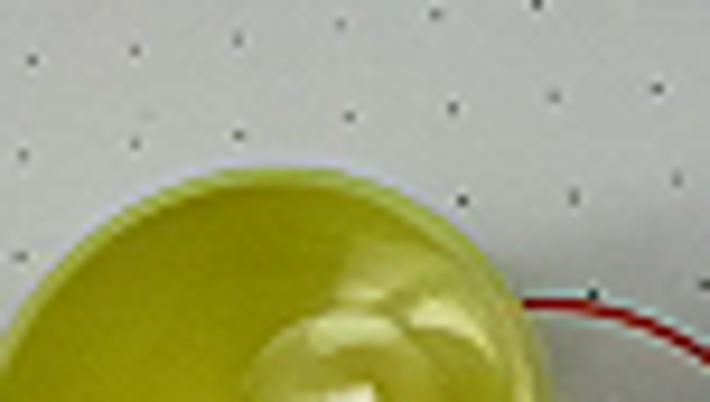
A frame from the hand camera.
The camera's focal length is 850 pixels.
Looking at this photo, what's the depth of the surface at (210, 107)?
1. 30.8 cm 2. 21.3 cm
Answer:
2
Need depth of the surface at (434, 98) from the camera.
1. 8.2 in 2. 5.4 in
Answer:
1
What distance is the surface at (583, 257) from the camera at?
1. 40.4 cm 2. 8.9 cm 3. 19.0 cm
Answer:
3
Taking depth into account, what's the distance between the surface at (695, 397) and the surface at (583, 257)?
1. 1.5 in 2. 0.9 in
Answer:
1
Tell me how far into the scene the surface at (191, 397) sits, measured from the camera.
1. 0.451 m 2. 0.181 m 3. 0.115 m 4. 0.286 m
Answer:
2
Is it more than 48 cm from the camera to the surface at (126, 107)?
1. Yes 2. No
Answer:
2
